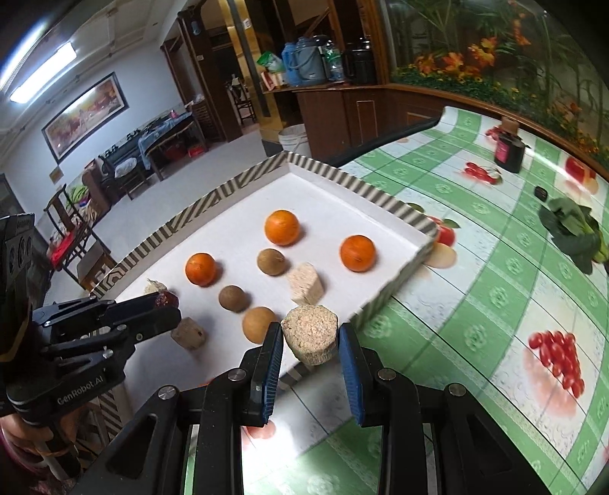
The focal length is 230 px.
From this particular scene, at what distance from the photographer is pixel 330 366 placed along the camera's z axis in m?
0.157

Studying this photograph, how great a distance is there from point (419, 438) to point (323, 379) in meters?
0.111

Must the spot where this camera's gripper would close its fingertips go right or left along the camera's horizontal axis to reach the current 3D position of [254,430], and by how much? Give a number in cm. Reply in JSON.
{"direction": "left", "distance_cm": 3.8}

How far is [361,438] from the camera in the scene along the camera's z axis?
0.395ft

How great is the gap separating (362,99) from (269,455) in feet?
4.865

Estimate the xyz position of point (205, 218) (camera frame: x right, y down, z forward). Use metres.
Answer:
(-0.129, -0.066, 0.274)

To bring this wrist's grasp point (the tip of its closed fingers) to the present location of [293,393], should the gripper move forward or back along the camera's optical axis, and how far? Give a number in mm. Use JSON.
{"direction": "forward", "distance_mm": 20}

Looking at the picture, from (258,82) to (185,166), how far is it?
194.1cm

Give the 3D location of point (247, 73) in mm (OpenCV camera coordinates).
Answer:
(-533, -1771, 1496)

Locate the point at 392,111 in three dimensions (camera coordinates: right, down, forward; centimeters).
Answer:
(48.7, -91.0, 104.8)

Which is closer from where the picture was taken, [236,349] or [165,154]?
[236,349]

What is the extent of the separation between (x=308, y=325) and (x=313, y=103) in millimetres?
1567

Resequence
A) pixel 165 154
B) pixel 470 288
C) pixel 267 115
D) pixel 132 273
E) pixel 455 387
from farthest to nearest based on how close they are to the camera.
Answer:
1. pixel 165 154
2. pixel 267 115
3. pixel 132 273
4. pixel 470 288
5. pixel 455 387

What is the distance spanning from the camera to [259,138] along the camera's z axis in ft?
9.341

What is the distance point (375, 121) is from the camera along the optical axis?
3.774ft

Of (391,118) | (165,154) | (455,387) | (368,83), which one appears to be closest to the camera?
(455,387)

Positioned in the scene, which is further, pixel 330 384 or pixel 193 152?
pixel 193 152

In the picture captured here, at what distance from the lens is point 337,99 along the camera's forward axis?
108.6 centimetres

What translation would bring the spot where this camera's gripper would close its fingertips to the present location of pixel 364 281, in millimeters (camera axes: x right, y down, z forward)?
(47, -27, 63)

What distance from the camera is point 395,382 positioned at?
0.071 metres

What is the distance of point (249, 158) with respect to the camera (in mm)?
2388

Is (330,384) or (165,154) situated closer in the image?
(330,384)

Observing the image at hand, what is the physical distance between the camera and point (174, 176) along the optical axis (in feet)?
9.147

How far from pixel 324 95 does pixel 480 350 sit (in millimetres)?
1485

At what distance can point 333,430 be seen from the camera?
0.127m

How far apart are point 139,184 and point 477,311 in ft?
14.006

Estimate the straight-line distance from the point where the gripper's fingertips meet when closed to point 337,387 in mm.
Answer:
51
